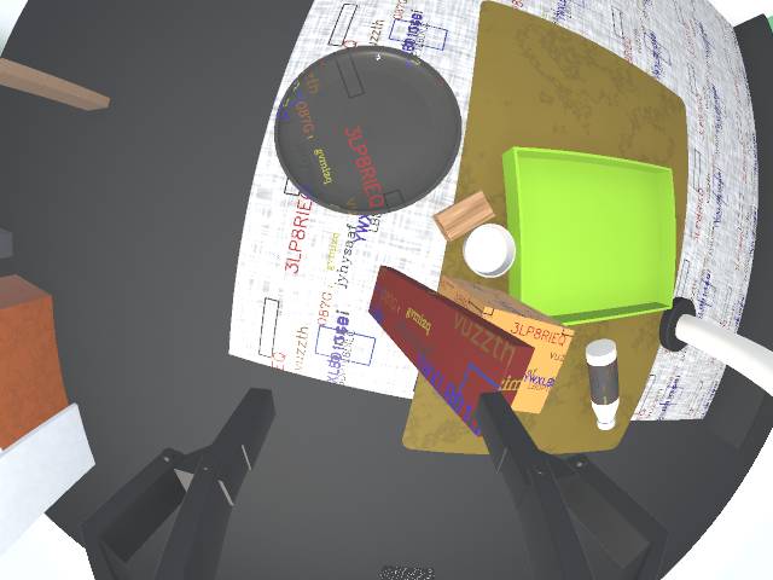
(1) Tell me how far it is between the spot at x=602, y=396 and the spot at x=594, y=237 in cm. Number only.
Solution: 21
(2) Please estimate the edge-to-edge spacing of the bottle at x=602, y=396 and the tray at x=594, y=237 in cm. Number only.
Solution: 4
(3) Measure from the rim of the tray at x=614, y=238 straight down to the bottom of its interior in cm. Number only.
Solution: 3
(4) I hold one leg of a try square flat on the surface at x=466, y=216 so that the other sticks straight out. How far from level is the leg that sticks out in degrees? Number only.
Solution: 90
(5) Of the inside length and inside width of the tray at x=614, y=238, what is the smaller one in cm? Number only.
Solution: 19
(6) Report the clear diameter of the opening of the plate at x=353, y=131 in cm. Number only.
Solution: 20
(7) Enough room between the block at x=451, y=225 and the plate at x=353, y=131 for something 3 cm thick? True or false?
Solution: False.
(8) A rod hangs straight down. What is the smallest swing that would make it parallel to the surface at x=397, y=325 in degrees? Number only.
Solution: 19
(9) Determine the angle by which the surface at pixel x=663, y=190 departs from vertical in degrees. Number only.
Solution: 1
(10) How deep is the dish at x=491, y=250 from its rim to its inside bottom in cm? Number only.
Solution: 2
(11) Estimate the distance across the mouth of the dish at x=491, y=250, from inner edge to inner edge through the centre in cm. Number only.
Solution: 5
